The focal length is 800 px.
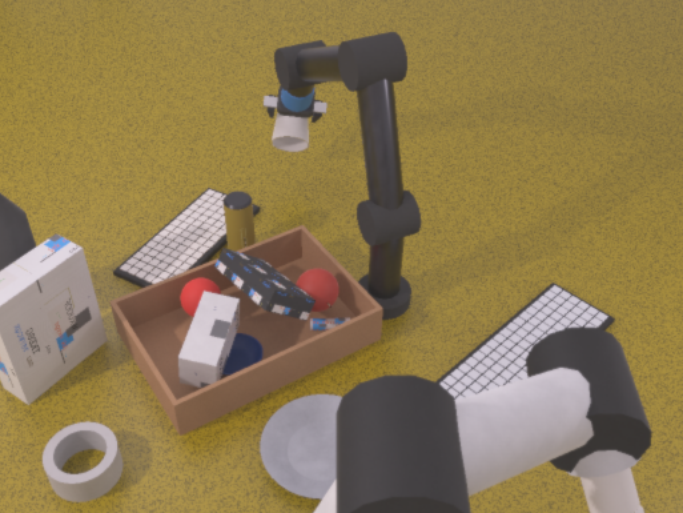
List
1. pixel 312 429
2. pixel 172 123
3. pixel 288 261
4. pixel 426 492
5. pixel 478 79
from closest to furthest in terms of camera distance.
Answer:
pixel 426 492 → pixel 312 429 → pixel 288 261 → pixel 172 123 → pixel 478 79

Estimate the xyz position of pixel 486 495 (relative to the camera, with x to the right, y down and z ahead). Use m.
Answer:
(0.212, 0.348, 1.171)

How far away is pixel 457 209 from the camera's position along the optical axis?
1.670m

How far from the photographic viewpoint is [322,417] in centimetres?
126.2

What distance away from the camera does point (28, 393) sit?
1.269 m

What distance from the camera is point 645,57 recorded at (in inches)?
85.35

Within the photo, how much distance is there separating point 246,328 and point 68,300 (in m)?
0.307

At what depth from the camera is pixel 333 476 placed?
46.68 inches

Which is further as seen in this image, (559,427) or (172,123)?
(172,123)

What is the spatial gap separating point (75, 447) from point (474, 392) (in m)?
0.626

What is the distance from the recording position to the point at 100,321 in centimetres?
135.0

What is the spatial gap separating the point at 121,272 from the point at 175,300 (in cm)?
14.2

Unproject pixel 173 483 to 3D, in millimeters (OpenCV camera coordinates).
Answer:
(-247, 333, 1178)

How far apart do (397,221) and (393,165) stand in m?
0.092

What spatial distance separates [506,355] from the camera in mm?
1351

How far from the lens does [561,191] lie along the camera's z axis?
172.2 cm

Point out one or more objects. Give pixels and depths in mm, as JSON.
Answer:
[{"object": "box", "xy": [265, 284], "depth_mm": 1291}]

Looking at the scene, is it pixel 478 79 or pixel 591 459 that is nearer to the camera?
pixel 591 459
